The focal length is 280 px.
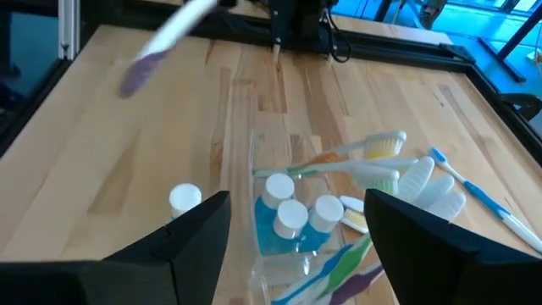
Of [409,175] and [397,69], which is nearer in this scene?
[409,175]

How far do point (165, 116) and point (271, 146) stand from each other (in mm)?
145

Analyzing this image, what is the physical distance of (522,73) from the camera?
2622 millimetres

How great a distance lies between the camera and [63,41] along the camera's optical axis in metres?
0.392

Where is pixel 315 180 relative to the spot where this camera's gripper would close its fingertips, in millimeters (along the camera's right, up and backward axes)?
(37, -15, -229)

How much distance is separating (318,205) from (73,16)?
446 millimetres

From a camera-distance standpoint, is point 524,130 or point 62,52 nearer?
point 62,52

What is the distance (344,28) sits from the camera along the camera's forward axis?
0.595 m

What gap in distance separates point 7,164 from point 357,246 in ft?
1.150

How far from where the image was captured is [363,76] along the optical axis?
1.651 ft

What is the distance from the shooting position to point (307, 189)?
32.7cm

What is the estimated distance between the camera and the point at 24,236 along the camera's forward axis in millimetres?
242

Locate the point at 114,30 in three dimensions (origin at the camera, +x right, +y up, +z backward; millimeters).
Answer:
(-271, 203, -454)

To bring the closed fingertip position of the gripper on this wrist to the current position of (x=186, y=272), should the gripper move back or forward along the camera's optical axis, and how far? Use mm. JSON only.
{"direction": "back", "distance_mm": 45}

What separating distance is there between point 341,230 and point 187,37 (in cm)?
40.9

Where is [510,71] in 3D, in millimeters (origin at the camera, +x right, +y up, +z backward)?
(2238, 773, -2594)

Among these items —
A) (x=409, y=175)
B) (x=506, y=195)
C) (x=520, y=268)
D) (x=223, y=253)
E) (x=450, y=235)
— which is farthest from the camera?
(x=506, y=195)

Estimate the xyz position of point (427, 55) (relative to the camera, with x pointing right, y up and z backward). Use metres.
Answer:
(0.318, 0.204, -0.573)

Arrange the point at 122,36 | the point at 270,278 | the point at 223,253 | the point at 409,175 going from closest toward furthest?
the point at 223,253 → the point at 409,175 → the point at 270,278 → the point at 122,36

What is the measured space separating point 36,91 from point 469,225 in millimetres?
571

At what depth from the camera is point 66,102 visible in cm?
34.5

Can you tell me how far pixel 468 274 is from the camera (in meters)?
0.057

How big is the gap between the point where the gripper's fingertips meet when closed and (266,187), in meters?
0.101

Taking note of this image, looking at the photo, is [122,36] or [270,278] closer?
[270,278]

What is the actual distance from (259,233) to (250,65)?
0.329 m

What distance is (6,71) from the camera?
359mm

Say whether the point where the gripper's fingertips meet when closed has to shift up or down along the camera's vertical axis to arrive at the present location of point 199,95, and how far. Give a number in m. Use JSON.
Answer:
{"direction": "up", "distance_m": 0.101}
